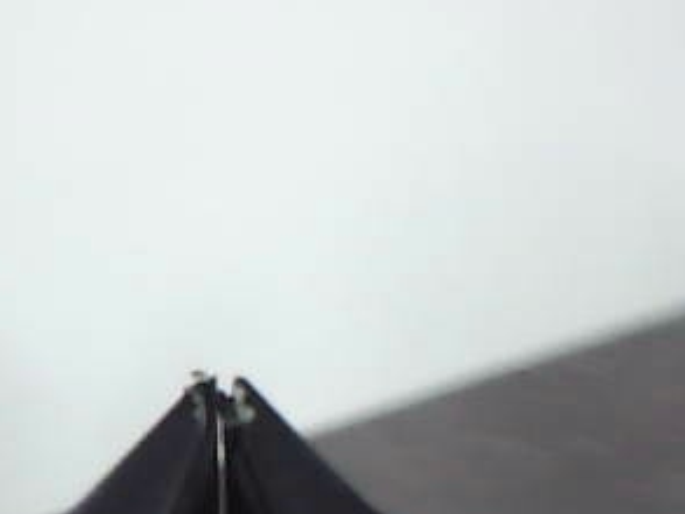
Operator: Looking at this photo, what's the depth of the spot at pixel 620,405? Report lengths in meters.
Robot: 0.923 meters
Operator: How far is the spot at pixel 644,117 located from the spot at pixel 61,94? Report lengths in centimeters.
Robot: 52.4 centimeters
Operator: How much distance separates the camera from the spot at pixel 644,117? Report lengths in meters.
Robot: 0.976 meters
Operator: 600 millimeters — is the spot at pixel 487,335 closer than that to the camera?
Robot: no
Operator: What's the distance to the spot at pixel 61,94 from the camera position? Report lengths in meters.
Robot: 0.730 meters
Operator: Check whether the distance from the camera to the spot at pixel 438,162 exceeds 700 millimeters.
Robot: yes
